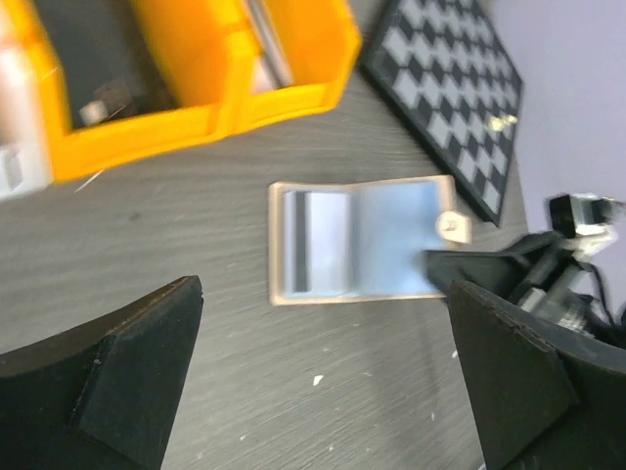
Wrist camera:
Is the point at (248,313) less than 700 mm away from where the picture was taken? Yes or no? -> Yes.
The point at (614,379) — depth (millimetres)? -> 61
Is the gap between the camera and the point at (303,78) smaller than 300 mm? Yes or no? -> No.
So how far away from us is the point at (492,319) in this picture (millimetres)? -> 108
